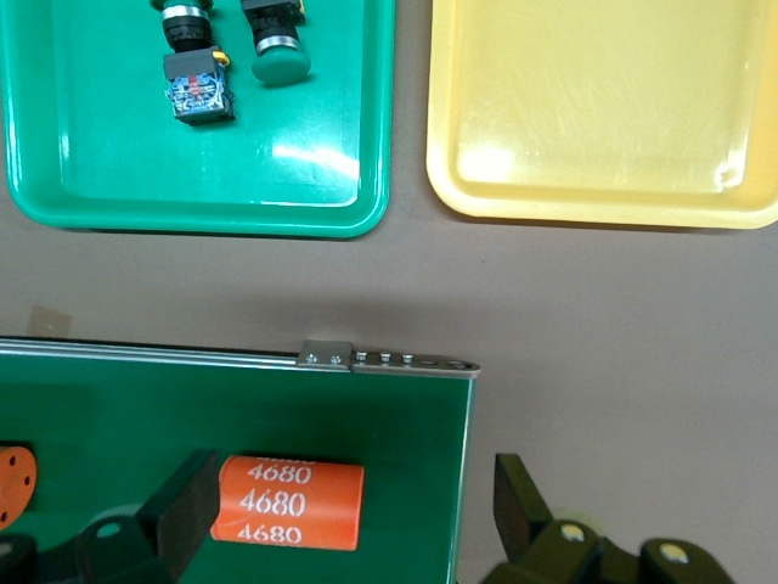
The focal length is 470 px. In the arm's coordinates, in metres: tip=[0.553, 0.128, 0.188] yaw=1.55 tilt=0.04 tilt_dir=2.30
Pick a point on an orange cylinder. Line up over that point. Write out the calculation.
Orange cylinder: pixel (288, 501)
Spot straight below the gripper: (366, 373)
Offset right in the picture ~ -0.045 m
Offset up in the picture ~ -0.067 m
Picture right, in the arm's axes = (cos(yaw), sin(yaw)) = (cos(1.55), sin(1.55)) = (0.021, 1.000)
Picture up, in the arm's axes = (-sin(yaw), cos(yaw)) = (-1.000, 0.021)
Move = offset right * picture right + offset up * picture up = -0.045 * (0.021, 1.000) + (-0.067) * (-1.000, 0.021) = (0.066, -0.046) m
Goal = tip + move = (0.553, 0.128) + (0.066, -0.046) = (0.619, 0.082) m
Distance to move = sqrt(0.066**2 + (-0.046)**2) = 0.080 m
Already lined up (within 0.02 m)? 0.080 >= 0.02, so no
